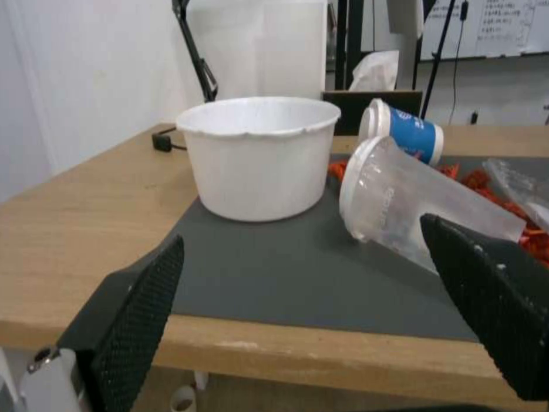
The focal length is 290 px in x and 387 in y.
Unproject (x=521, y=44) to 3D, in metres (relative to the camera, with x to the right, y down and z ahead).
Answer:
(1.883, -0.924, 2.165)

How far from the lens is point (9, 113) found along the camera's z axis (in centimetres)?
83.6

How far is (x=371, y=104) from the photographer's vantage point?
47.5 centimetres

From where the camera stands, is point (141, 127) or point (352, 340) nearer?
point (352, 340)

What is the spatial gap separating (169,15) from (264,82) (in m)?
0.297

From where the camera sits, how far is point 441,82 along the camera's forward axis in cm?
247.1

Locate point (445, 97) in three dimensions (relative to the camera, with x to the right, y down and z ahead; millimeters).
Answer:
(1503, -718, 2507)

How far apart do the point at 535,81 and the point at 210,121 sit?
3.033m

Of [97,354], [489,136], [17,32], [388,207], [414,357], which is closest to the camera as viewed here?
[97,354]

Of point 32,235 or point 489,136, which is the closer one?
point 32,235

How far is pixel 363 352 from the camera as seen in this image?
20.3 centimetres

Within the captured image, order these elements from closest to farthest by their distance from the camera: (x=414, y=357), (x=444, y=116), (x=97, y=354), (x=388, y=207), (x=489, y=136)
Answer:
1. (x=97, y=354)
2. (x=414, y=357)
3. (x=388, y=207)
4. (x=489, y=136)
5. (x=444, y=116)

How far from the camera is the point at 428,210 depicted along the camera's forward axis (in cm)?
24.2

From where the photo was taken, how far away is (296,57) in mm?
712

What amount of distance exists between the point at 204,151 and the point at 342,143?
1.301 ft

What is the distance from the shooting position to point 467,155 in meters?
0.545

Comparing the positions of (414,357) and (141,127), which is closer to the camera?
(414,357)

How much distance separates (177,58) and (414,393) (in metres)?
0.823

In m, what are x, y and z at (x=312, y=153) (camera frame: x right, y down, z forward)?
(0.045, -0.047, 0.343)

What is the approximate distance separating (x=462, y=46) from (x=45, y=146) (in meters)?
2.698

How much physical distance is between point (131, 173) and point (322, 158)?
0.371 metres

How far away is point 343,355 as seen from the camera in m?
0.202

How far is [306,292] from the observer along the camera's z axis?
25.5 centimetres
